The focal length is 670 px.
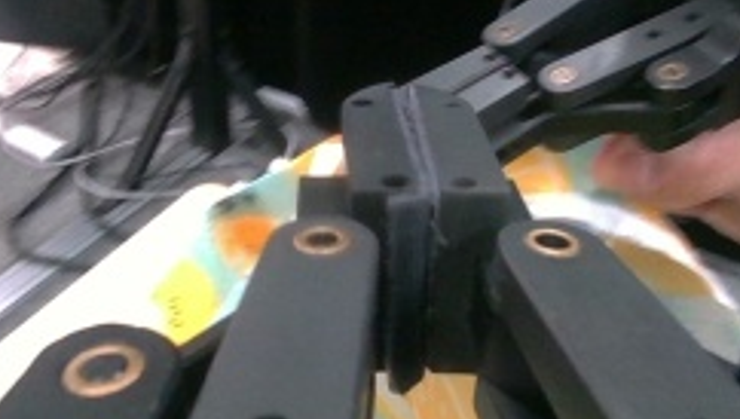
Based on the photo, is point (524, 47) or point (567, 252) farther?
point (524, 47)

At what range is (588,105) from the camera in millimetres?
164

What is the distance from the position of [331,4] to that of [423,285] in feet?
5.100

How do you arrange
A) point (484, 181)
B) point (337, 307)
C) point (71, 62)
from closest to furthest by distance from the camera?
point (337, 307)
point (484, 181)
point (71, 62)

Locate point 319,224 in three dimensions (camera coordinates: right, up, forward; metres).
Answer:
(-0.007, -0.002, 0.086)

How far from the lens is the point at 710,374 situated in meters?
0.061

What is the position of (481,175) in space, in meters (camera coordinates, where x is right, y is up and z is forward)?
(0.016, 0.005, 0.094)

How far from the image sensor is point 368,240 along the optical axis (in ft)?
0.270

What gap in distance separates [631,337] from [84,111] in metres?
1.995

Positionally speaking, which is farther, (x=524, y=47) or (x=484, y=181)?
(x=524, y=47)

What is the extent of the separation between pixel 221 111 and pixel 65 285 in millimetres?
579

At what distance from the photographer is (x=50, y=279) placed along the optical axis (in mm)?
1381

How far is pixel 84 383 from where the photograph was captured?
61 millimetres

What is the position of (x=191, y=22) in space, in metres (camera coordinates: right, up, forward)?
(-0.419, 0.437, 1.539)

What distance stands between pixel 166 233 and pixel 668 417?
2.086 ft

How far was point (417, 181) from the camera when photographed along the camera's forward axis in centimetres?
9.2

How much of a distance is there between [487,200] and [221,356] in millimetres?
43

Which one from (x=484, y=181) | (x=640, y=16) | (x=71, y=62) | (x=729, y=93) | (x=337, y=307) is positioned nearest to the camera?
(x=337, y=307)

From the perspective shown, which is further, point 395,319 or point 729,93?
point 729,93

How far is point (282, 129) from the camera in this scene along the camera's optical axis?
1.775 m

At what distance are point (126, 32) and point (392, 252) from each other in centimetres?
197.9

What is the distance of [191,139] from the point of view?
5.896 feet

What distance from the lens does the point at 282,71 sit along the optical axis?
5.742ft
